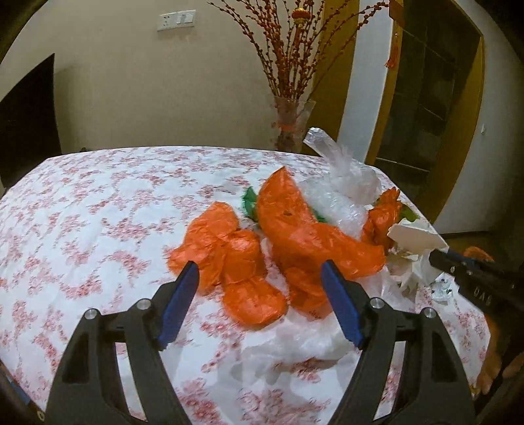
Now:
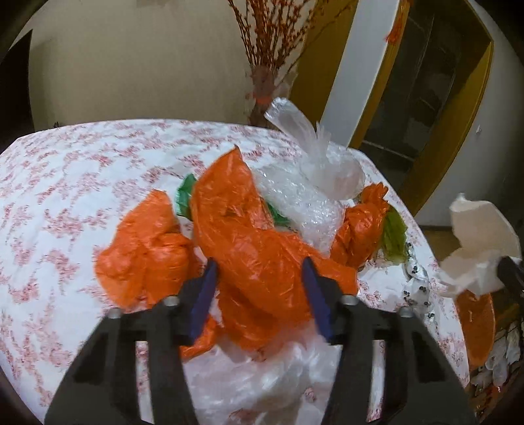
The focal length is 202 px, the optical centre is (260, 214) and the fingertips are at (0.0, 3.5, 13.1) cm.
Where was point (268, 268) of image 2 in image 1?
[322, 249]
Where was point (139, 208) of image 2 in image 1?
[204, 215]
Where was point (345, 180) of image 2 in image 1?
[366, 187]
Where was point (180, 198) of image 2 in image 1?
[245, 204]
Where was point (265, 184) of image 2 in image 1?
[308, 193]
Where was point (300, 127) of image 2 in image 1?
[330, 148]
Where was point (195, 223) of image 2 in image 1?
[261, 221]
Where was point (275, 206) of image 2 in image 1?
[317, 209]
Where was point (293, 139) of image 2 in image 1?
[320, 160]
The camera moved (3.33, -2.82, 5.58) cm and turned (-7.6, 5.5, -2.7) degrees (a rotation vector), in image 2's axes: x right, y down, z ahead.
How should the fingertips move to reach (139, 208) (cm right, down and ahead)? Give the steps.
Match in image 1: (204, 215)
Lens distortion: too large to triangulate
Depth ≈ 17.9 cm
Right of the camera ≈ -12.3 cm
Down from the camera ≈ -0.6 cm
Offset = (right, down, depth) - fingertips = (-12.3, -0.6, 17.9) - (0.0, 3.5, 13.1) = (-12.3, -4.1, 4.8) cm
Is that point where the fingertips would close? no
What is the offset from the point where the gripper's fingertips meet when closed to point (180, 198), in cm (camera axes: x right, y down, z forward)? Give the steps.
Match in image 1: (245, 204)
Lens distortion: too large to triangulate
Depth ≈ 16.9 cm
Right of the camera ≈ -7.1 cm
Down from the camera ≈ -1.3 cm
Offset = (right, down, depth) - fingertips = (-7.1, -1.3, 16.9) - (0.0, 3.5, 13.1) = (-7.1, -4.8, 3.8) cm
Is that point where the fingertips would close? no
